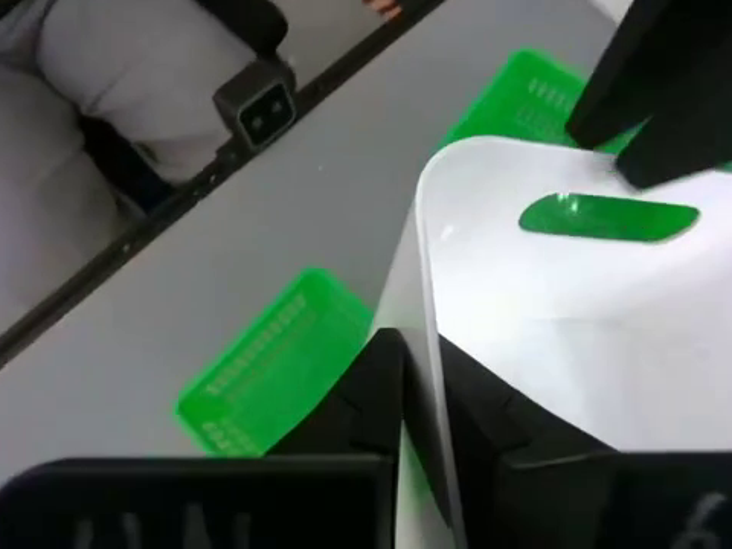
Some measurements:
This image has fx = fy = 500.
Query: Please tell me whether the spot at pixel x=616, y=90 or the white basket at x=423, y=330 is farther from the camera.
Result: spot at pixel x=616, y=90
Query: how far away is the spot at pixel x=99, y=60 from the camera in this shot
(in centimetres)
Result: 65.4
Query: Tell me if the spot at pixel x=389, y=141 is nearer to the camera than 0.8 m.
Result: Yes
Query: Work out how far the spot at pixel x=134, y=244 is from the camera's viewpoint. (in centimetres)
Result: 35.8
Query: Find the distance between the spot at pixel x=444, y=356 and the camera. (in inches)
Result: 3.5
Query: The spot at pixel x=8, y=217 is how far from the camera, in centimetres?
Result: 63.4
